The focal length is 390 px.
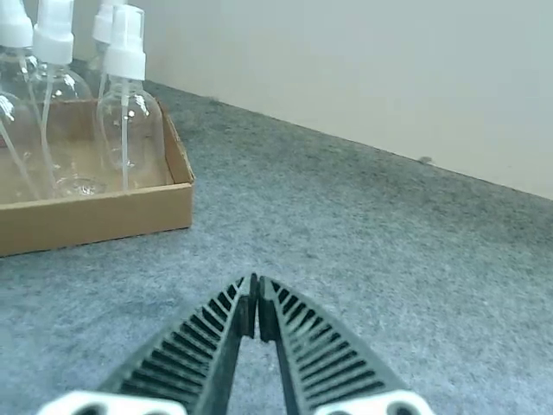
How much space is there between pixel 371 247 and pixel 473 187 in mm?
169

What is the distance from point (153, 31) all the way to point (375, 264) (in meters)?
0.392

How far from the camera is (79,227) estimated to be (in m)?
0.263

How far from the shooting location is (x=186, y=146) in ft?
1.306

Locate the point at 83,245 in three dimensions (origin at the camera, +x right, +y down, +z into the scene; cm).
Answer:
(-14.2, 2.6, 27.4)

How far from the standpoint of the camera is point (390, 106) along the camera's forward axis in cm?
42.5

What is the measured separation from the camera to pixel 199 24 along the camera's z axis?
45.5cm

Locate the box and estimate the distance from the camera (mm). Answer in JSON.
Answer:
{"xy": [104, 217], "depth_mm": 266}

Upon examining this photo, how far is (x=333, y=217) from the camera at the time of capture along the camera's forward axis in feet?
1.114

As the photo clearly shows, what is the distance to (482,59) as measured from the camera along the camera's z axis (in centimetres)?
37.2

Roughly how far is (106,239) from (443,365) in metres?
0.239

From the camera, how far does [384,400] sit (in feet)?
0.243

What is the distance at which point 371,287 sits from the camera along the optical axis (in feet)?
0.923

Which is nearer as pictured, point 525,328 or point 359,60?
point 525,328

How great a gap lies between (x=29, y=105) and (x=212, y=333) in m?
0.260

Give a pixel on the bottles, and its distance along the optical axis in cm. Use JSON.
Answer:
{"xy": [125, 122], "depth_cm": 25.5}

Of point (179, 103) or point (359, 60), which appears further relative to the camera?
point (179, 103)

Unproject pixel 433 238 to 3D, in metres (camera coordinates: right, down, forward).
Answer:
(0.126, 0.026, 0.335)

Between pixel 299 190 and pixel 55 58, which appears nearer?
pixel 55 58
